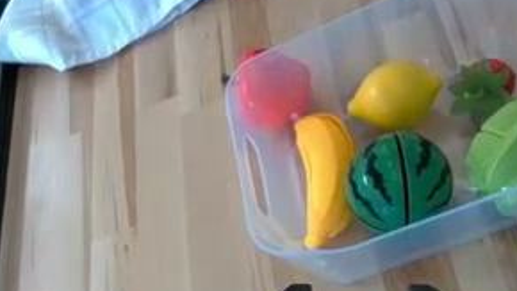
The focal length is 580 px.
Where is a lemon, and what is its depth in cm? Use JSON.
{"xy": [396, 95], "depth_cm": 35.8}
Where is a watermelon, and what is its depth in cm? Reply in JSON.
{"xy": [398, 182], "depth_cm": 32.6}
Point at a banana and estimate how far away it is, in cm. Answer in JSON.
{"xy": [321, 200], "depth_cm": 34.9}
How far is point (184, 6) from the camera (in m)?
0.53
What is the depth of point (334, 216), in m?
0.35
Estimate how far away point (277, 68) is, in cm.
39.8
